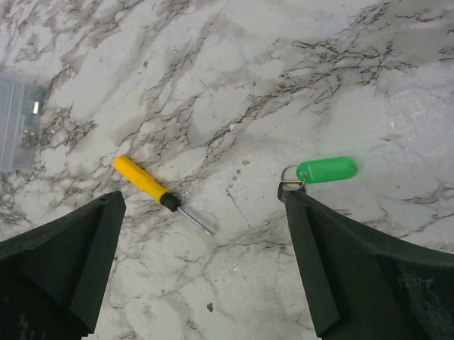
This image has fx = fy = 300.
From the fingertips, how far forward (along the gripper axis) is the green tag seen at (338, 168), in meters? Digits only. 0.066
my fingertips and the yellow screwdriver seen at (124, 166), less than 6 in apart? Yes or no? no
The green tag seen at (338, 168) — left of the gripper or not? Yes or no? no
